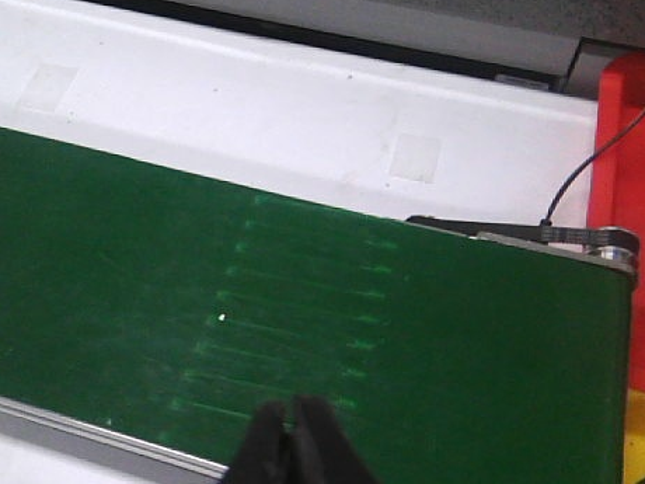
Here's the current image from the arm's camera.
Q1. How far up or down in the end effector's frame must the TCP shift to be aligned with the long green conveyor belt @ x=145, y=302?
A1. 6.3 cm down

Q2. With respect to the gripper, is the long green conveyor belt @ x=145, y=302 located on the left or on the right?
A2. left

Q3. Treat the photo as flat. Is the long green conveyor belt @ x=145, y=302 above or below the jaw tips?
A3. above

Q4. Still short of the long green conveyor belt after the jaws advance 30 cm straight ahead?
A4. nope

